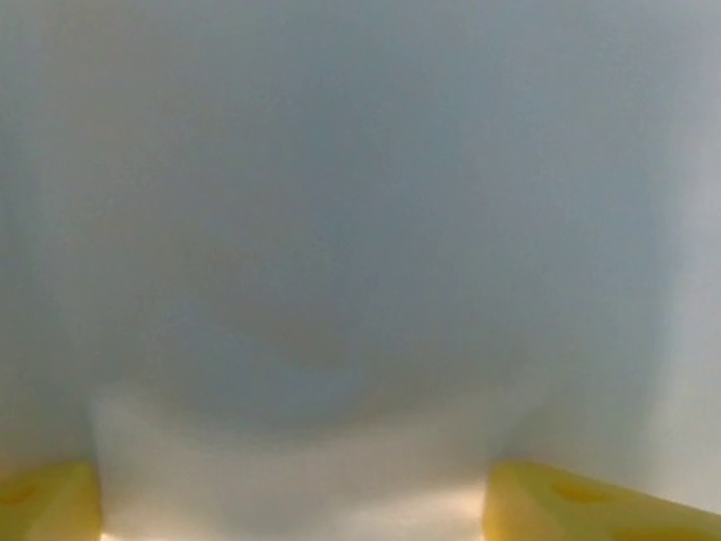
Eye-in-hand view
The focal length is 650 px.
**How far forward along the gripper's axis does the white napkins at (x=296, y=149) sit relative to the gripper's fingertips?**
Approximately 0.6 in.

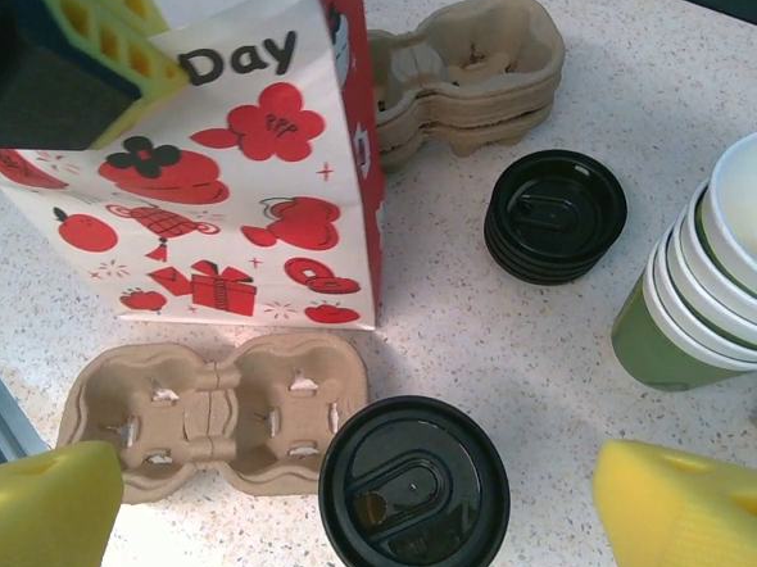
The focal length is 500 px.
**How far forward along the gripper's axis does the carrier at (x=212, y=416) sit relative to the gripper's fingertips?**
Approximately 7.4 in.

